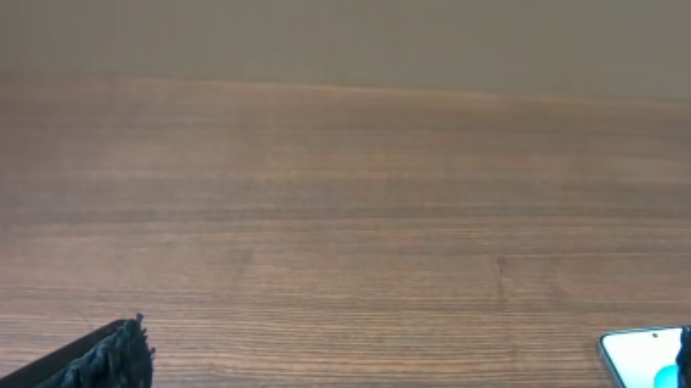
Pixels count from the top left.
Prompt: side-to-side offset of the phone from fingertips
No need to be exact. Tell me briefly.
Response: From here, 117 millimeters right.

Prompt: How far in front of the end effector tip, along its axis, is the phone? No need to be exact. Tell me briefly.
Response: Around 162 millimeters to go.

